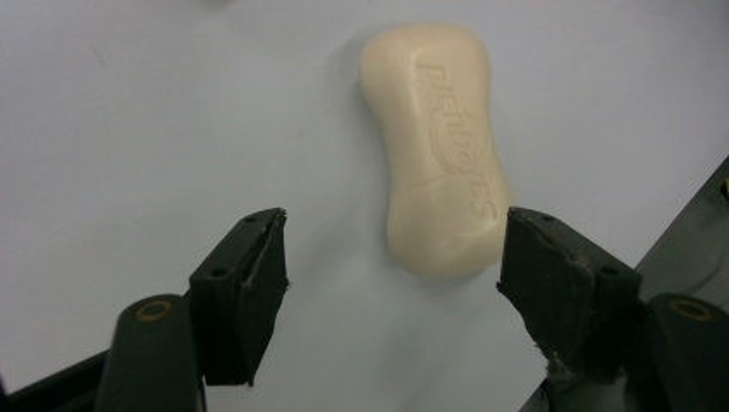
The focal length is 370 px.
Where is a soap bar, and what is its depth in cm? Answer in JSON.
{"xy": [423, 62], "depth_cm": 13.4}
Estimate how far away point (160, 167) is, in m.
0.139
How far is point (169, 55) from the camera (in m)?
0.142
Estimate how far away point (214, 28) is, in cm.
14.6
